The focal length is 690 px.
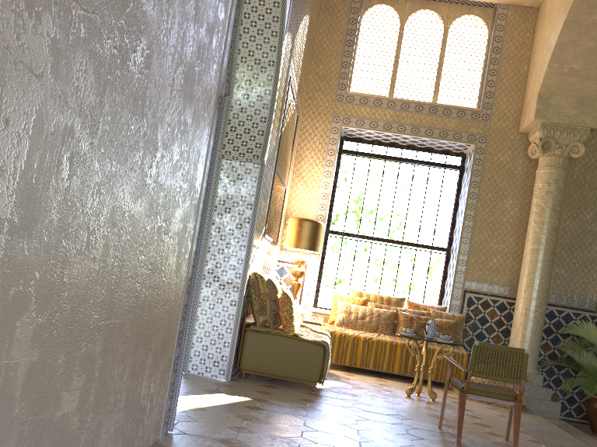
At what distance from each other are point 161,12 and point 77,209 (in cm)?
151

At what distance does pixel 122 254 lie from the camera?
408 cm

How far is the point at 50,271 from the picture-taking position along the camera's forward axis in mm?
3078

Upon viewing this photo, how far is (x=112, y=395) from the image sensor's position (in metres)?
4.28

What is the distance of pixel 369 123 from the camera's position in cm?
1485

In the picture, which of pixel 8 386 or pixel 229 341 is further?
pixel 229 341

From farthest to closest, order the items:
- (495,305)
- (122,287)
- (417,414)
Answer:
(495,305)
(417,414)
(122,287)

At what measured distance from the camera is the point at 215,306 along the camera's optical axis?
9655 mm

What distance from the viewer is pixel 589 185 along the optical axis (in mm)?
14489

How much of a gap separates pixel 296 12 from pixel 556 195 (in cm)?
628

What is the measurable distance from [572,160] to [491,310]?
3494mm

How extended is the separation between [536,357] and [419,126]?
5.26m

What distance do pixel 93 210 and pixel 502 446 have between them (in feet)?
21.1

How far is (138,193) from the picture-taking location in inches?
167

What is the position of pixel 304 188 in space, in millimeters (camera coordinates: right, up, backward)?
(118, 748, -14801)

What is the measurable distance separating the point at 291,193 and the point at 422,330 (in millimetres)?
3972

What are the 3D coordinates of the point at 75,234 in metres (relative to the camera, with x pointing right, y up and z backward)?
(-1.09, -0.05, -3.32)

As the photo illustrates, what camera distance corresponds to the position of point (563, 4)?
42.3ft

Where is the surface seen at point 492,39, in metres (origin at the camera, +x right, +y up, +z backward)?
(4.03, 3.83, -14.88)

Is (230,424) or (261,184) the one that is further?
(261,184)

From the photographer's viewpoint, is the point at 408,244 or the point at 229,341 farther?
the point at 408,244

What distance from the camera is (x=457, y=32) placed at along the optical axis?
15231 millimetres

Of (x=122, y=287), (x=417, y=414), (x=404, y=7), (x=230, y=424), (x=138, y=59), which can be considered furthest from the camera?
(x=404, y=7)
